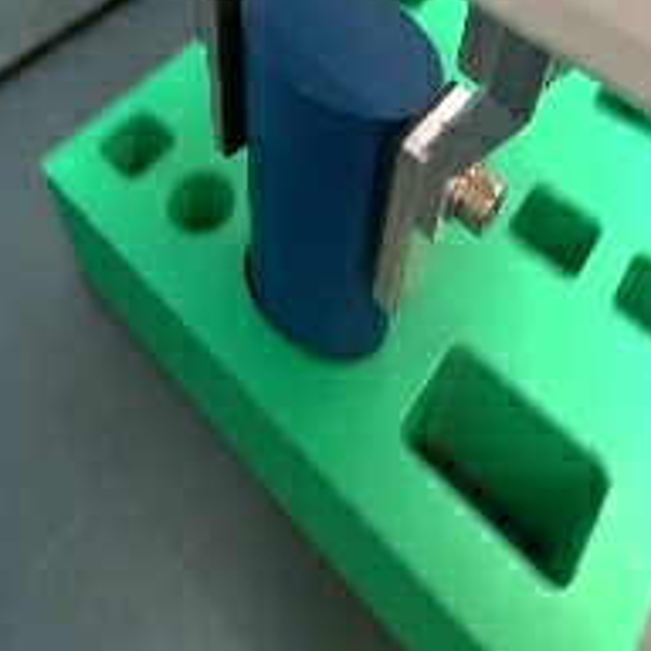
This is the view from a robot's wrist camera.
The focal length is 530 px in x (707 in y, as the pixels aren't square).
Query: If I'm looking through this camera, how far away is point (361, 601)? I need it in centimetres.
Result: Roughly 18.3 centimetres from the viewpoint.
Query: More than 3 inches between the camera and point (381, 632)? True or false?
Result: True
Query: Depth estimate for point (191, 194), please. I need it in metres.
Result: I'd say 0.212 metres.
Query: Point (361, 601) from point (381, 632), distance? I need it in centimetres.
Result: Estimated: 1.0 centimetres.
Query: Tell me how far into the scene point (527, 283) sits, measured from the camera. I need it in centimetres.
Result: About 18.7 centimetres from the camera.
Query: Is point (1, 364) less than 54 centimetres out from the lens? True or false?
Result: True
